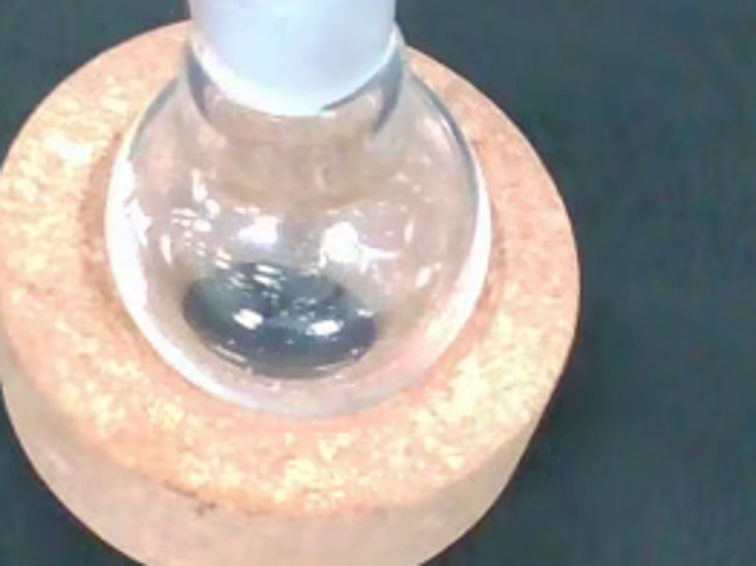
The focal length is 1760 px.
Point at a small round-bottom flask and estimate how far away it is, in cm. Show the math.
Position in the image: (292, 209)
Endpoints: (142, 118), (448, 118)
Apparent span = 448 - 142 = 306 px
Real span ≈ 3.9 cm
Distance from the camera = focal length * real span / apparent span = 1760 * 3.9 / 306 = 22.4 cm
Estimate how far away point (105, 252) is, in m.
0.225
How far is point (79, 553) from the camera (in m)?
0.240
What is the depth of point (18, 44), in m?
0.274
